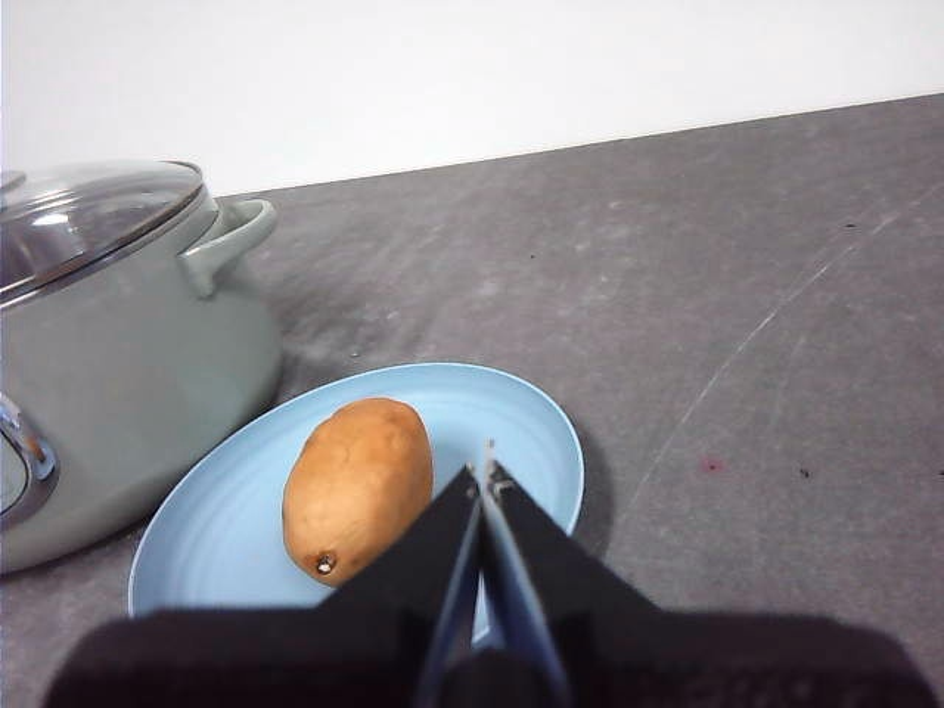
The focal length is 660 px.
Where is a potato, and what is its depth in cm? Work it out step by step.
Pixel: (359, 486)
Opposite edges: (288, 551), (420, 419)
Apparent size = sqrt((420 - 288)^2 + (551 - 419)^2) = 187 px
Real size ≈ 7.7 cm
Distance = focal length * real size / apparent size = 660 * 7.7 / 187 = 27.2 cm
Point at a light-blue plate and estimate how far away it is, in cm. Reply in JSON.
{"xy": [211, 552], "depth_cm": 30.7}
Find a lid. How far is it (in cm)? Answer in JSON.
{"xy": [70, 214], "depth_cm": 44.7}
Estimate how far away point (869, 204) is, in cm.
47.4
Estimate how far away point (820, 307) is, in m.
0.38
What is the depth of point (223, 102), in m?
0.85
